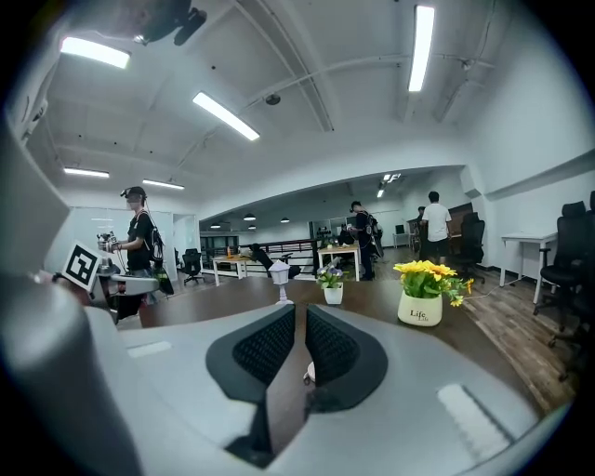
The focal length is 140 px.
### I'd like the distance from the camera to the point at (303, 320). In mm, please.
I'd estimate 408 millimetres.

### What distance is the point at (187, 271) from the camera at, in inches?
Approximately 126.2 inches.

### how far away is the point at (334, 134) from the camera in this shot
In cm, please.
Approximately 259.0 centimetres.

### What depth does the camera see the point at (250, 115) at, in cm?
Looks like 213.0 centimetres.

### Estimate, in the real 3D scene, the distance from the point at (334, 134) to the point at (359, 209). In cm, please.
approx 173.4 centimetres

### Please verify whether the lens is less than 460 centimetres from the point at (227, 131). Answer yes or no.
yes

